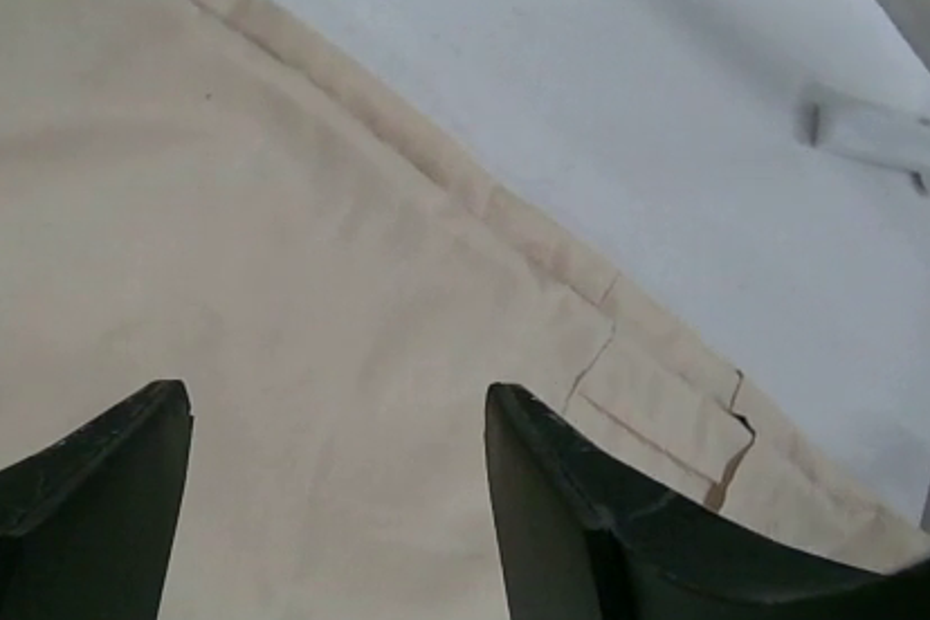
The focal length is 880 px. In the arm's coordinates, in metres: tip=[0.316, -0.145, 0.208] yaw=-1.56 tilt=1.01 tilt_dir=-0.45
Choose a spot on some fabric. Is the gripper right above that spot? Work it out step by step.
Fabric: at (5, 165)
Spot straight below the gripper: (49, 342)
Gap right in the picture ≈ -0.014 m
Gap up in the picture ≈ 0.061 m
Picture right, in the arm's axes = (cos(yaw), sin(yaw)) = (cos(-1.56), sin(-1.56)) = (0.011, -1.000)
Picture up, in the arm's axes = (-sin(yaw), cos(yaw)) = (1.000, 0.011)
Move = gap right · picture right + gap up · picture up = -0.014 · (0.011, -1.000) + 0.061 · (1.000, 0.011) = (0.061, 0.015) m
New position = tip + move = (0.316, -0.145) + (0.061, 0.015) = (0.377, -0.130) m
Length of the move = √(0.061² + 0.015²) = 0.063 m
Lined up (within 0.02 m)? 0.063 ≥ 0.02, so no
